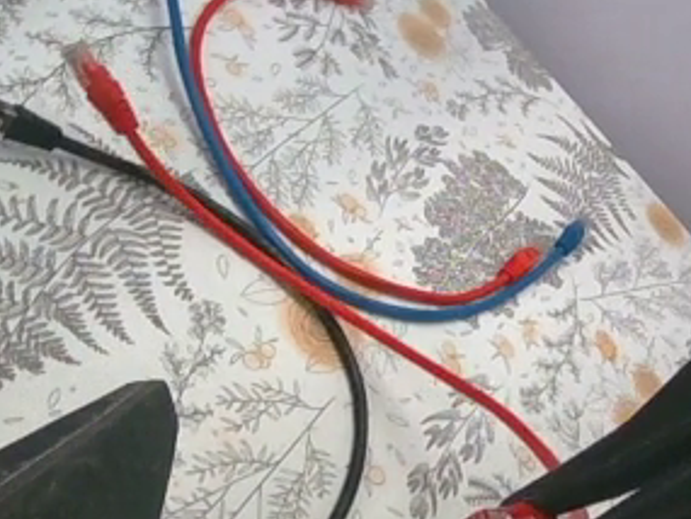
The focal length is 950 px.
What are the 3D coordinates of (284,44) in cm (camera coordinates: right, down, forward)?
(-3.4, -12.7, 57.5)

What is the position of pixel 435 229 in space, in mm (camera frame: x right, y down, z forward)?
(53, -18, 557)

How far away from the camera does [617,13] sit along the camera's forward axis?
73.7 centimetres

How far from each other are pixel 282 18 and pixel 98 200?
0.674ft

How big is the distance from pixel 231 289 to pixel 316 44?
208 millimetres

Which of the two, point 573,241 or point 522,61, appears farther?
point 522,61

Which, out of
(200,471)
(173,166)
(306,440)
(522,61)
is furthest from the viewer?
(522,61)

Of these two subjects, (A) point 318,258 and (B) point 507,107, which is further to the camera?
(B) point 507,107

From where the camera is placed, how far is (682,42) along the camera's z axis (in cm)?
72.0

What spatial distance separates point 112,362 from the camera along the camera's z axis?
39.5cm

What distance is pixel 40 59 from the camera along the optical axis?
464 millimetres

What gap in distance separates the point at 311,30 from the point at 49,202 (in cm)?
23.6

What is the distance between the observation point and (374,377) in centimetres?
46.7

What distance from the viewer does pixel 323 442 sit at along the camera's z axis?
429 mm

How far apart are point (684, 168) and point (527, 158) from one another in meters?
0.183

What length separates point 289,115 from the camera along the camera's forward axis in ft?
1.778

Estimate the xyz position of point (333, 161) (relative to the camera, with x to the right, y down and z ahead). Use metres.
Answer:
(-0.005, -0.055, 0.541)

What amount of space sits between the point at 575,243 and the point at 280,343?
0.248 meters

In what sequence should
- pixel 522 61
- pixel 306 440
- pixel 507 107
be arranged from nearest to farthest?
pixel 306 440, pixel 507 107, pixel 522 61

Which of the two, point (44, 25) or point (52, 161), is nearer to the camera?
point (52, 161)

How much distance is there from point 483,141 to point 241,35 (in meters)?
0.179

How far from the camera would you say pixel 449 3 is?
28.13 inches

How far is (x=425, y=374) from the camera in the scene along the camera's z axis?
19.22 inches
